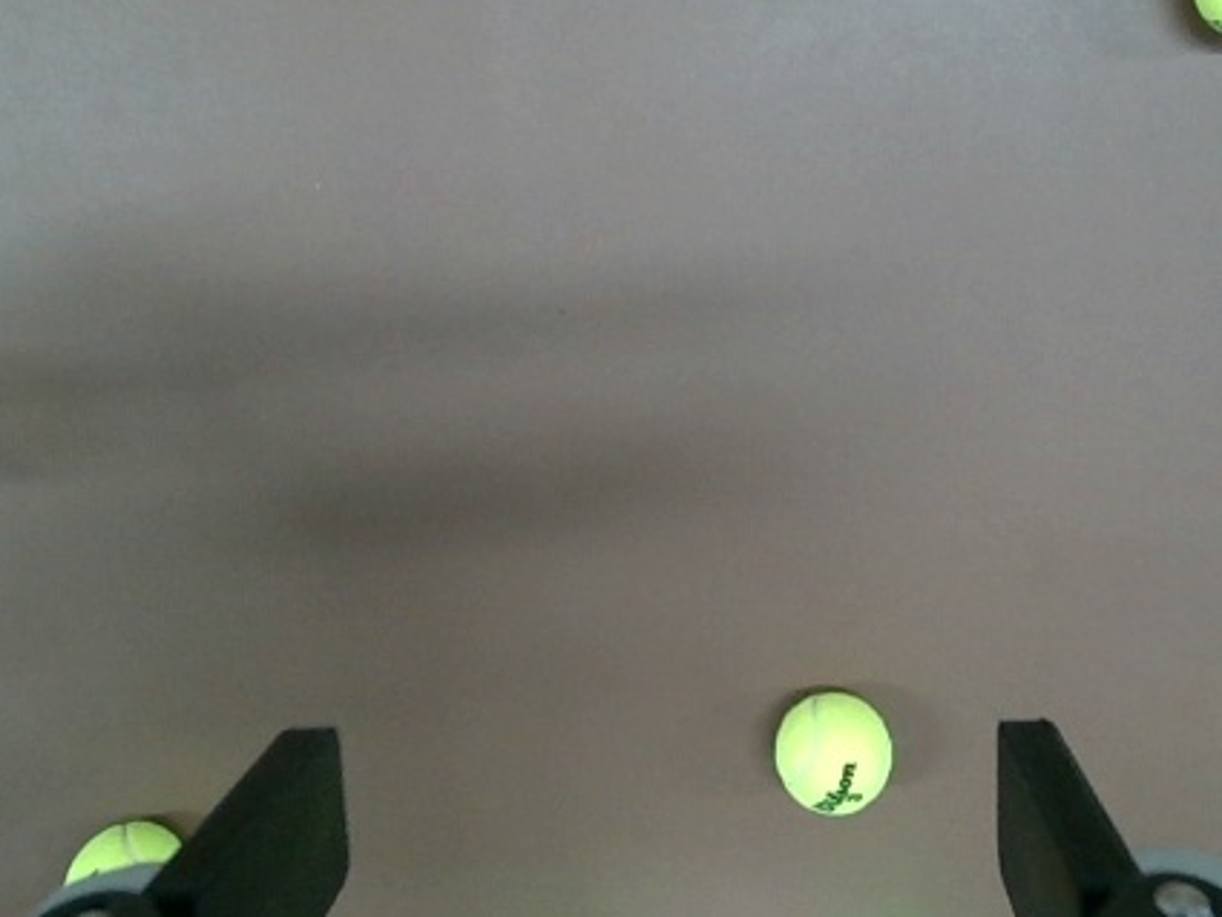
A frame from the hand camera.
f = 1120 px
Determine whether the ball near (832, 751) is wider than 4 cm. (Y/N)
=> Y
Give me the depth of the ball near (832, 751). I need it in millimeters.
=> The ball near (832, 751) sits about 639 mm away.
